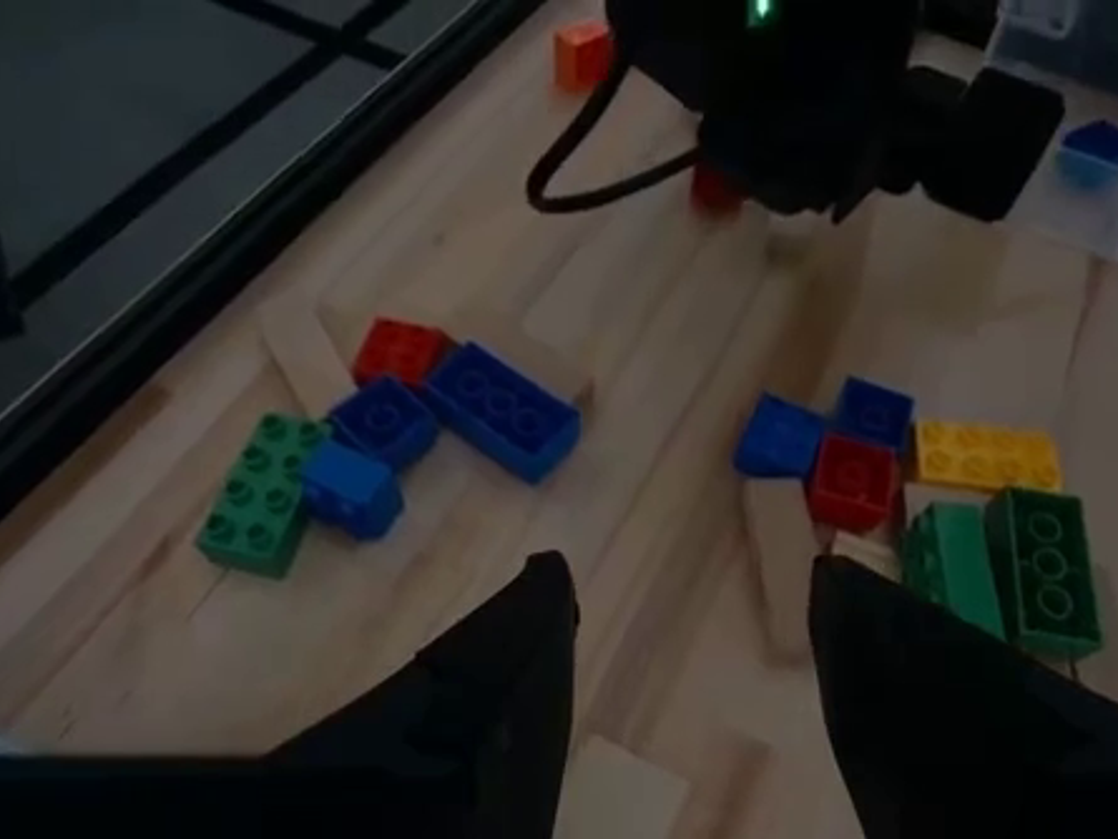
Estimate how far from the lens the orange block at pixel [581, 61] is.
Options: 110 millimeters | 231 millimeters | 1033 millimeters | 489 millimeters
489 millimeters
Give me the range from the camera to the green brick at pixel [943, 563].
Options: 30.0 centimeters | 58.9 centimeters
30.0 centimeters
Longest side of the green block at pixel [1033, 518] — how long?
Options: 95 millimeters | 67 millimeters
67 millimeters
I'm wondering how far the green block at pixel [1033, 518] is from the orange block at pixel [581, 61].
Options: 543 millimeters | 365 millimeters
365 millimeters
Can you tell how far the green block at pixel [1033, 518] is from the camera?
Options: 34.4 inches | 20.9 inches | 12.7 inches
12.7 inches
